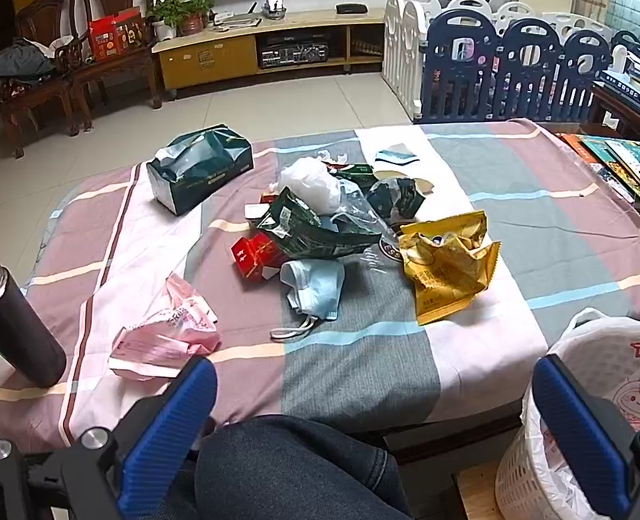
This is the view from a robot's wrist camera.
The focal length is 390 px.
Input: Work out how far the yellow snack bag located at (448, 265) is from the camera's viewpoint. Answer in a sentence.
Output: Looking through the camera, the yellow snack bag located at (448, 265) is about 40.5 cm away.
Input: Work out how far the pink plastic wrapper located at (165, 333) is from the camera's viewpoint. Answer in a sentence.
Output: Looking through the camera, the pink plastic wrapper located at (165, 333) is about 35.6 cm away.
Input: Work out how far the striped tablecloth located at (364, 368) is from the camera's viewpoint. Answer in a sentence.
Output: Looking through the camera, the striped tablecloth located at (364, 368) is about 36.4 cm away.
Input: Work out how far the red packet located at (253, 254) is from the camera's viewpoint. Answer in a sentence.
Output: Looking through the camera, the red packet located at (253, 254) is about 44.7 cm away.
Input: Work out how far the blue face mask located at (316, 285) is from the camera's viewpoint. Answer in a sentence.
Output: Looking through the camera, the blue face mask located at (316, 285) is about 40.6 cm away.
Input: Work out how far the green tissue box located at (199, 167) is from the camera's viewpoint. Answer in a sentence.
Output: Looking through the camera, the green tissue box located at (199, 167) is about 55.1 cm away.
